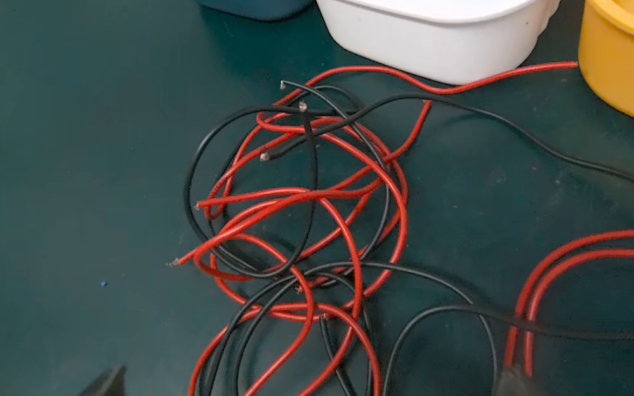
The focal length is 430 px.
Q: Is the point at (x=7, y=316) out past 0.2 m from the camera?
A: Yes.
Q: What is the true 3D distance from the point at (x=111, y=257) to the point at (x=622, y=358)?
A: 0.269 m.
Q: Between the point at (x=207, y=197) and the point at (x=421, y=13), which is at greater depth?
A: The point at (x=207, y=197).
